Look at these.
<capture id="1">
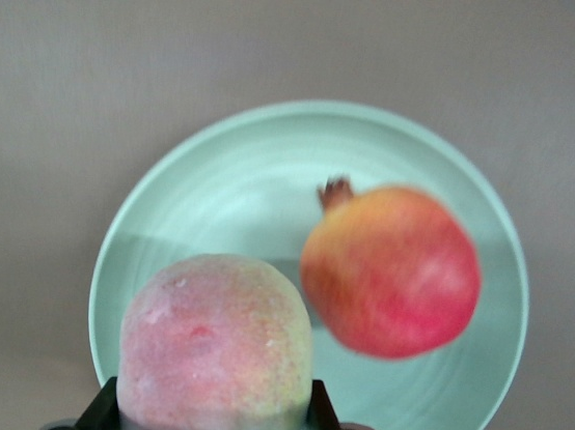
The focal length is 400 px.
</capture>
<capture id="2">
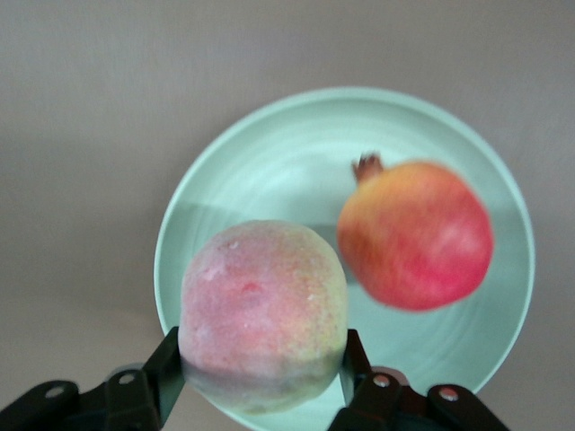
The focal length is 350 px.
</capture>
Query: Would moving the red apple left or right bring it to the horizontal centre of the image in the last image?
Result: Left
